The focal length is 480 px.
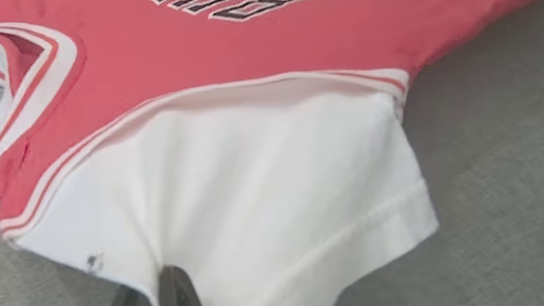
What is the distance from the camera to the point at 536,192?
235 mm

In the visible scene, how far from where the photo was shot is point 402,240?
0.525 ft

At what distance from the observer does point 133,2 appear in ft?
0.975

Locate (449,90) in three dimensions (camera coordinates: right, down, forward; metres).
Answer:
(0.083, -0.028, 0.266)

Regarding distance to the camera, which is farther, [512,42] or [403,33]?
[512,42]

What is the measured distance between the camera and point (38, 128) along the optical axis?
0.208m

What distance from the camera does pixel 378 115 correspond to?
0.170 meters

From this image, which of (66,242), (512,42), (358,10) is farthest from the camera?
(512,42)

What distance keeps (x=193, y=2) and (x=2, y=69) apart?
4.56 inches

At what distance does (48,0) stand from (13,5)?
0.079ft

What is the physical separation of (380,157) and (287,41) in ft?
0.328

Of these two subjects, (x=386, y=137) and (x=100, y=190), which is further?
(x=386, y=137)

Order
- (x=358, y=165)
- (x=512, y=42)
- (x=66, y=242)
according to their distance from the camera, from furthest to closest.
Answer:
(x=512, y=42)
(x=358, y=165)
(x=66, y=242)

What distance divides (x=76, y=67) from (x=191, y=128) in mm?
121

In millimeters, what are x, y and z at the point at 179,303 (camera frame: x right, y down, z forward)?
(-17, 29, 88)

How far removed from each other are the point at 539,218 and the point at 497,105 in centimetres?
6.1

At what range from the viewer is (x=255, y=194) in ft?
0.451

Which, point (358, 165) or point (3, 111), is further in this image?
point (3, 111)

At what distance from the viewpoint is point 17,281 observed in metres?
0.180

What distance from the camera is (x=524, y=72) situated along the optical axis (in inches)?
10.94

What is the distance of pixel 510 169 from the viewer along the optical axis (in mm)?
240

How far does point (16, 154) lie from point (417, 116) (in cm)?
18.7

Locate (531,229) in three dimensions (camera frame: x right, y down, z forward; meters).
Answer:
(0.105, 0.033, 0.223)
